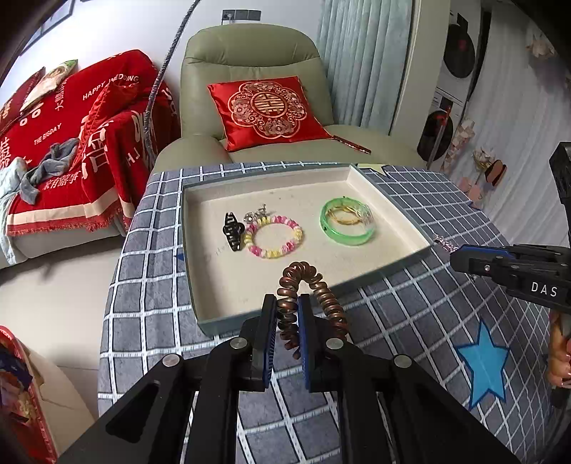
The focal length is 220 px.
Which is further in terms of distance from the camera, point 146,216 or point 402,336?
point 146,216

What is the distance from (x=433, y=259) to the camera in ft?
0.903

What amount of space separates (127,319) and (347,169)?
0.402 meters

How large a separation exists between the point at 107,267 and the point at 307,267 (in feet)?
3.686

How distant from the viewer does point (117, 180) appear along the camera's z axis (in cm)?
55.5

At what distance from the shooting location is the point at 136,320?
0.178m

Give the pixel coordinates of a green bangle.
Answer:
[346,234]

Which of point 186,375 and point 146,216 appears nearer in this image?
point 186,375

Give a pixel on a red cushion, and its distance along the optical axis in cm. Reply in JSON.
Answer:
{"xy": [266, 107], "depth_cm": 72.2}

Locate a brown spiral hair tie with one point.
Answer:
(309, 277)

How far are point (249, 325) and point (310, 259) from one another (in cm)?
16.5

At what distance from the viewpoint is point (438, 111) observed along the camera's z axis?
1.187 meters

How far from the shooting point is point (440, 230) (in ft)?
1.073

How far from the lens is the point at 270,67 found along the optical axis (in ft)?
2.692

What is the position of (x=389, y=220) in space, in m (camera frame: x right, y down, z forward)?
(0.159, -0.037, 0.318)

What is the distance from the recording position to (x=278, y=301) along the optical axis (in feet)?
0.397

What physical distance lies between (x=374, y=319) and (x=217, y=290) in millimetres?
164

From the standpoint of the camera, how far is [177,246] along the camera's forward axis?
251mm

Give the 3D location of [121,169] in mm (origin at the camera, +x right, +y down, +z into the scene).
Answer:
(-555, -250, 546)
